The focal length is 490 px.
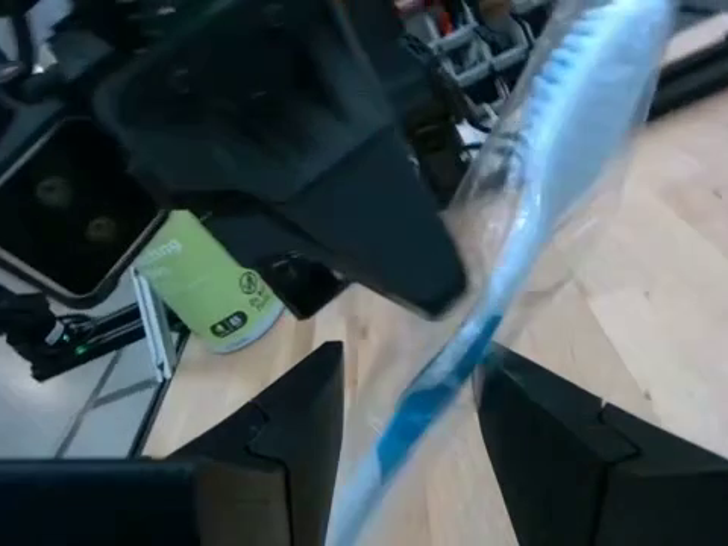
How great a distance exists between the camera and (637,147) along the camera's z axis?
47.4 cm

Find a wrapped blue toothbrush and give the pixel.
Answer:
(510,288)

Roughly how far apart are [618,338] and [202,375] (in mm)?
397

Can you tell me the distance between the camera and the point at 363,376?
1.329 feet

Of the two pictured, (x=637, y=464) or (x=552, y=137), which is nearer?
(x=637, y=464)

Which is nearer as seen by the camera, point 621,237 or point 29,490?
point 29,490

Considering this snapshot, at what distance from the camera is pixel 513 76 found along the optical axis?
6.536 ft

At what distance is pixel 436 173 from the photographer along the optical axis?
0.521m

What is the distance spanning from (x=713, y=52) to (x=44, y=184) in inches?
24.44

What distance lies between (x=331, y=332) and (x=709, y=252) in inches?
12.19

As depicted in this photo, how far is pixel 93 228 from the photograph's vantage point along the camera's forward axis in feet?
0.460

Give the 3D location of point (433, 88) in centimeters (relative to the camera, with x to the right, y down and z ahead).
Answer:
(6.7, -17.8, 47.5)

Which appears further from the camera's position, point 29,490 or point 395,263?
point 395,263

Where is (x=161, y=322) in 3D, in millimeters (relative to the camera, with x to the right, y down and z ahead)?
(-235, 57, 565)

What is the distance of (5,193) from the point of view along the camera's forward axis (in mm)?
122

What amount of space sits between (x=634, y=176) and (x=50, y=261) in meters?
0.458

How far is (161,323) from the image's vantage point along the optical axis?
0.565 metres

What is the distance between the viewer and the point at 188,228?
17.89 inches
